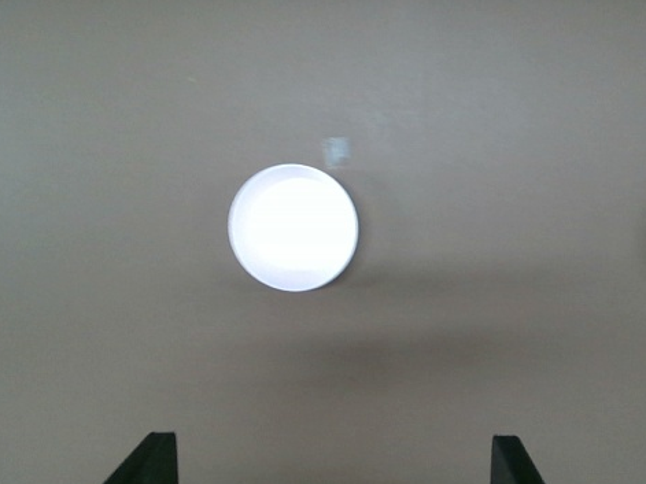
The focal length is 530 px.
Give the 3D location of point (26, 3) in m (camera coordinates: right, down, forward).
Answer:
(-0.296, -0.240, 0.560)

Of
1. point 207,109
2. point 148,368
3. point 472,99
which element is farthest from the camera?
point 148,368

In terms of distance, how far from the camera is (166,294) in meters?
0.572

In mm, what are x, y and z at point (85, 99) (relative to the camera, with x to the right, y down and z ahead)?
(-240, -145, 561)

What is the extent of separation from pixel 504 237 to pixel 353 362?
0.201m

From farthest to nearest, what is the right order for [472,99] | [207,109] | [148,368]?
[148,368]
[207,109]
[472,99]

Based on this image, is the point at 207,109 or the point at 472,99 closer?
the point at 472,99

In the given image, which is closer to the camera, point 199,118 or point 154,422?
point 199,118

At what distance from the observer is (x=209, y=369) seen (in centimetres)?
57.4

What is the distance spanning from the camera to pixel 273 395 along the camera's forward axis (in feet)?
1.860

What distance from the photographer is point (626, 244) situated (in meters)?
0.502

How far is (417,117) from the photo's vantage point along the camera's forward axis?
20.42 inches

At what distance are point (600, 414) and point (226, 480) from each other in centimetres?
40.2

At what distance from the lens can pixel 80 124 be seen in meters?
0.565

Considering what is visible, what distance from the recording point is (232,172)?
550 mm

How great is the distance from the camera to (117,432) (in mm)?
594

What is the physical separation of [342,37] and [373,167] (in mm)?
131

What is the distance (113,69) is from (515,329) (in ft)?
1.591

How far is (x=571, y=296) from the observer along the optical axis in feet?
1.687

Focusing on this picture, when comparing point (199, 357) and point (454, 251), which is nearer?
point (454, 251)

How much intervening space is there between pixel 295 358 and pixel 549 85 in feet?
1.228

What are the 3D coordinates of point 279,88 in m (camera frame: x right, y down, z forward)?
(-0.042, -0.153, 0.535)

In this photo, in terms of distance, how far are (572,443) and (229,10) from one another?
1.842 ft
